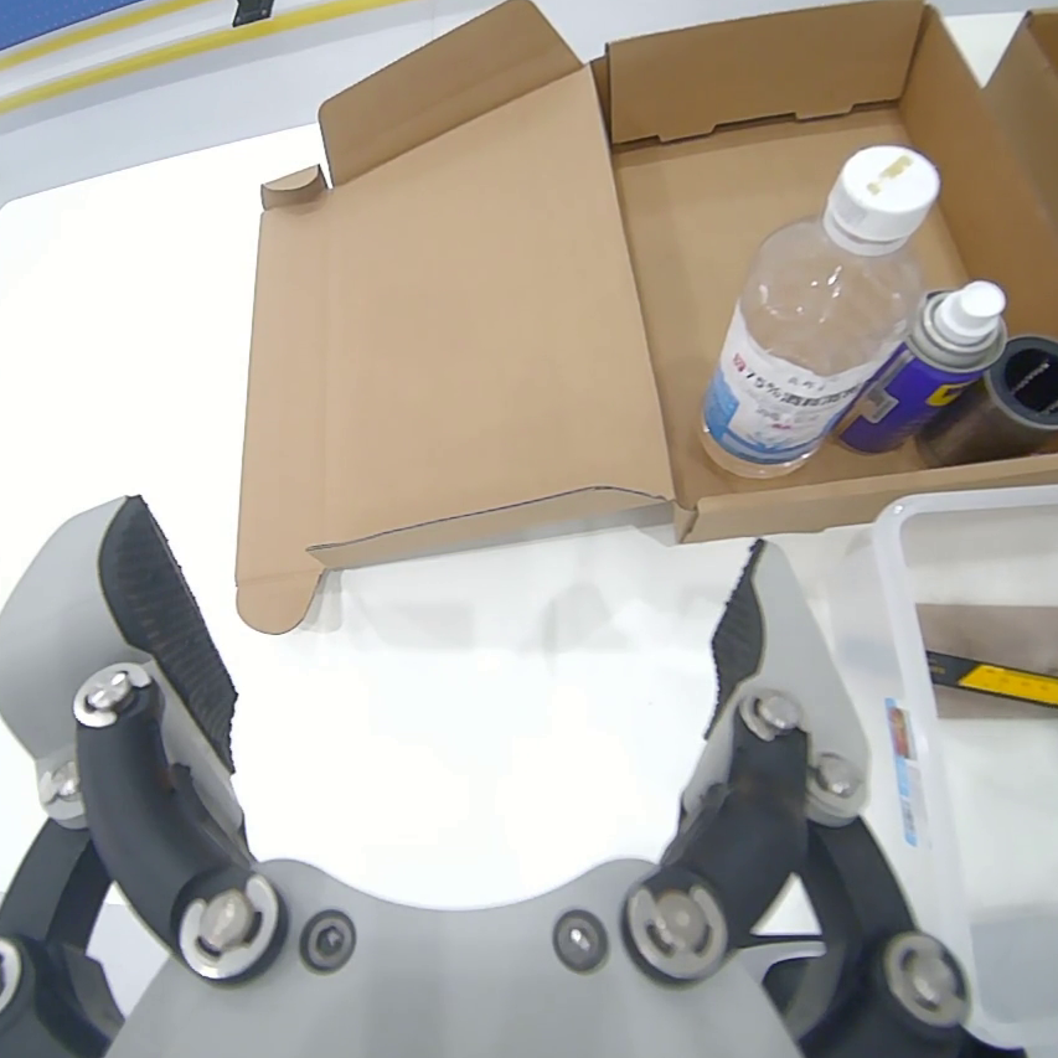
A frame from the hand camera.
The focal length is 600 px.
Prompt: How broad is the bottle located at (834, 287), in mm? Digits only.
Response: 65

